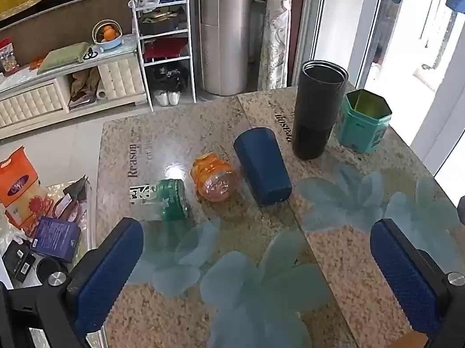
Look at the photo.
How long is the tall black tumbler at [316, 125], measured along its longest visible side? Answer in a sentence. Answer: At its longest, the tall black tumbler at [316, 125] measures roughly 18.0 cm.
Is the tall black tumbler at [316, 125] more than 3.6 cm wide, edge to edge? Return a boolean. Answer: True
